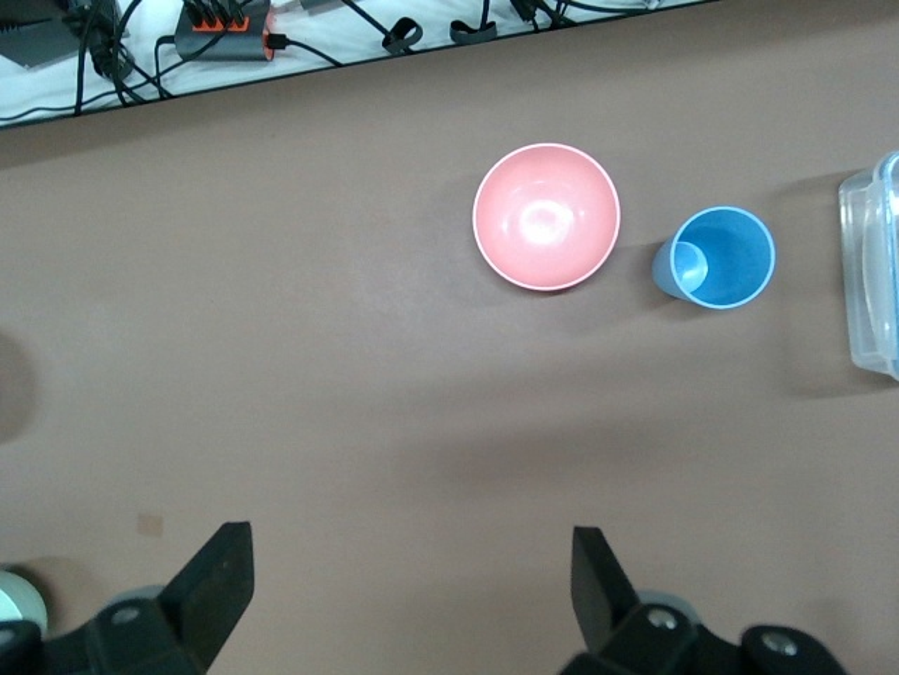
Query: I need the width of the pink bowl at (548, 211). Round it.
Result: Roughly 13cm
Query: Q: distance between the blue cup at (717, 263) and the pink bowl at (548, 211)? Round it.
Result: Roughly 17cm
Query: What distance is the pink bowl at (548, 211) from the camera at? Round it.
Result: Roughly 54cm
Query: Looking at this photo, what's the depth of the blue cup at (717, 263)? Round it.
Result: Roughly 52cm
